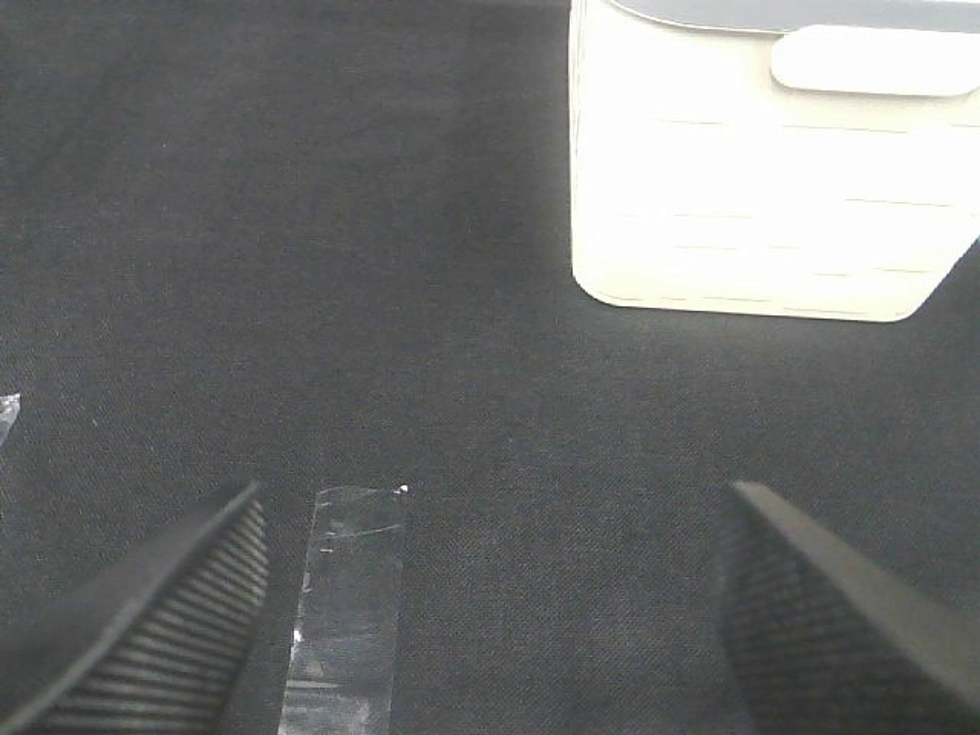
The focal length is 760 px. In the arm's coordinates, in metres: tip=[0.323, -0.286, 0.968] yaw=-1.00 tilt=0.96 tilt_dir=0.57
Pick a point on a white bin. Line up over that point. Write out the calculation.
White bin: pixel (766, 167)
Where the gripper would land: below the picture
Error right in the picture ≈ 0.137 m
Error up in the picture ≈ 0.236 m
Picture right, in the arm's axes = (cos(yaw), sin(yaw)) = (cos(-1.00), sin(-1.00)) = (0.540, -0.841)
Picture up, in the arm's axes = (-sin(yaw), cos(yaw)) = (0.841, 0.540)
Move = error right * picture right + error up * picture up = 0.137 * (0.540, -0.841) + 0.236 * (0.841, 0.540) = (0.272, 0.012) m
New position = tip + move = (0.323, -0.286) + (0.272, 0.012) = (0.595, -0.274) m
Distance to move = sqrt(0.272^2 + 0.012^2) = 0.272 m
Already lined up (within 0.02 m)? 0.272 >= 0.02, so no
